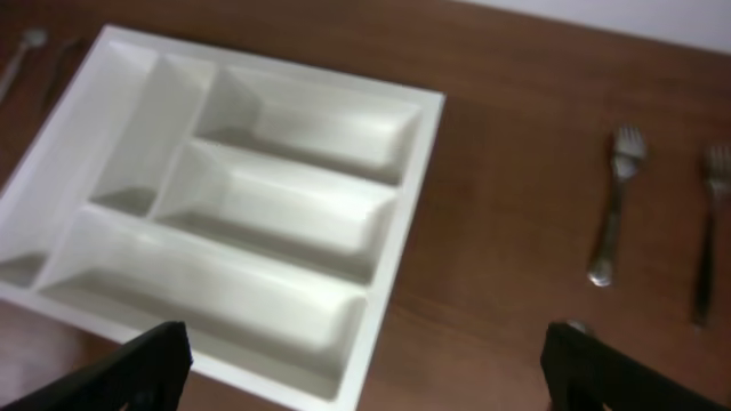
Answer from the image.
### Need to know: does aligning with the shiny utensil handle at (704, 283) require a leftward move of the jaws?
no

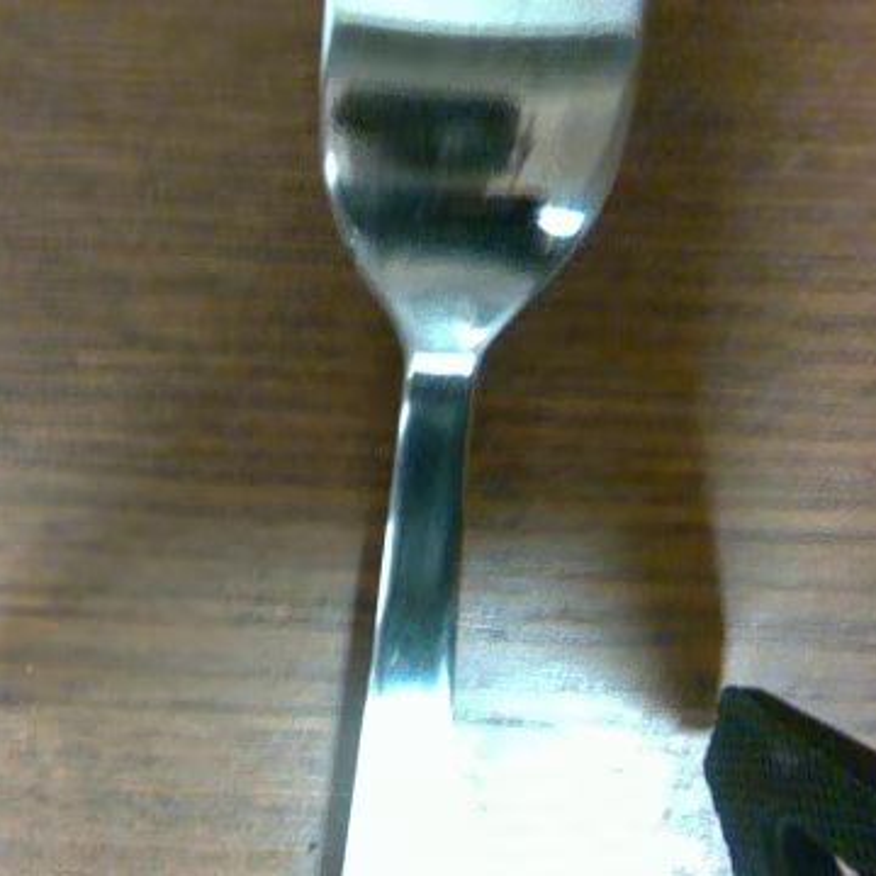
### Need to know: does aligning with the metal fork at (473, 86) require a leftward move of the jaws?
no

